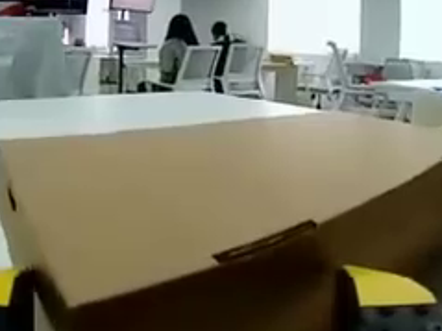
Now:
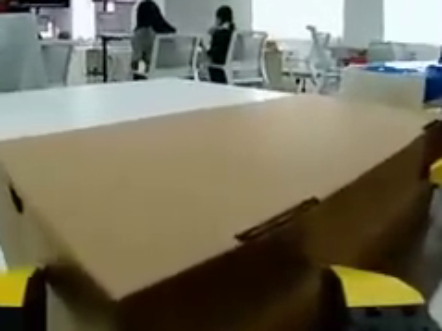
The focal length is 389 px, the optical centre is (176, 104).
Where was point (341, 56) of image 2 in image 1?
[356, 72]
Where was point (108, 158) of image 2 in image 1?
[226, 200]
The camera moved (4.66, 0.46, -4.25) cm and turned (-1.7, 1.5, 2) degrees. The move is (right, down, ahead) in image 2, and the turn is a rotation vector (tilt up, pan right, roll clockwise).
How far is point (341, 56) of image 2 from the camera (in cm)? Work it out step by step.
Same point in image 1: (356, 72)
Lens distortion: too large to triangulate
Depth by eye ≈ 451.4 cm
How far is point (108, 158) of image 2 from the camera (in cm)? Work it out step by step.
Same point in image 1: (226, 200)
Lens distortion: small
Corrected for the turn = (226, 200) rotated by (1.7, -1.5, -2) degrees = (218, 186)
Disparity in x = 218 − 108 = 110 px
Pixels from centre = 218 − 176 = 42 px
Depth = (focal length × move right − pixels from centre × move ahead) / disparity = (389 × 4.66 − 42 × (-4.25)) / 110 = (1812.74 − (-178.5)) / 110 = 1991.24 / 110 = 18.1 cm
